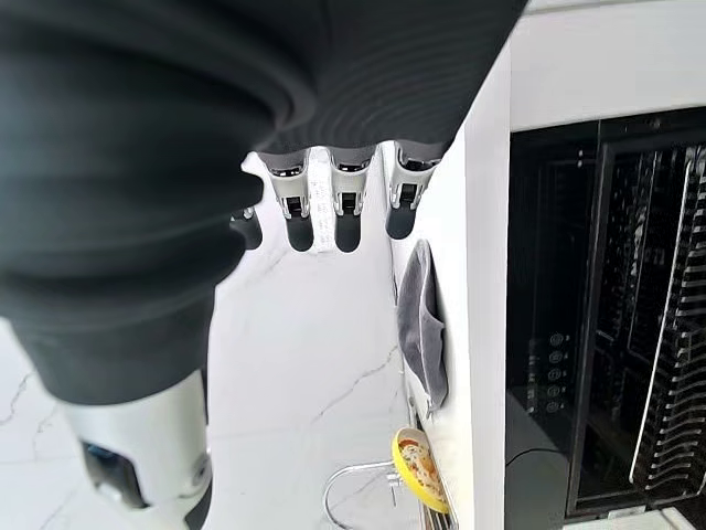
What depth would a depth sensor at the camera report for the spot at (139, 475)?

~2.6 in

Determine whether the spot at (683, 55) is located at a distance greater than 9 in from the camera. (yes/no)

yes

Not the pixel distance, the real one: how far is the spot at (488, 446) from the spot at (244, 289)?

~27.7 in

